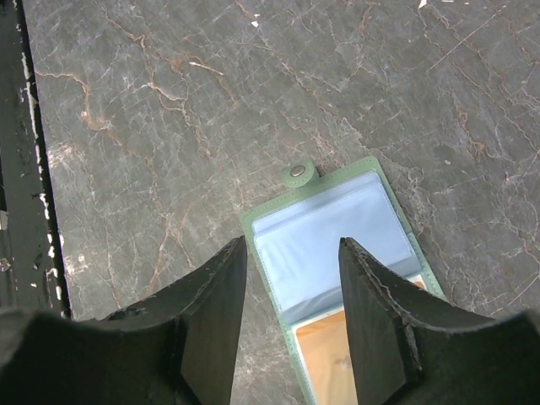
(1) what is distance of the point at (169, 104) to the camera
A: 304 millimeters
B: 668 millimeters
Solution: A: 304 millimeters
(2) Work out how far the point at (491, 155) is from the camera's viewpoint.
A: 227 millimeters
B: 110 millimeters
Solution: A: 227 millimeters
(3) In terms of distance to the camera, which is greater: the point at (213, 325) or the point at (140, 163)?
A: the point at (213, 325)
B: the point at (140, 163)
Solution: B: the point at (140, 163)
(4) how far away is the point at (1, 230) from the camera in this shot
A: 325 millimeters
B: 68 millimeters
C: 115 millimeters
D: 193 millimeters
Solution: A: 325 millimeters
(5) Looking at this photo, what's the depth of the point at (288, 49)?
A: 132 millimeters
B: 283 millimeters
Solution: B: 283 millimeters
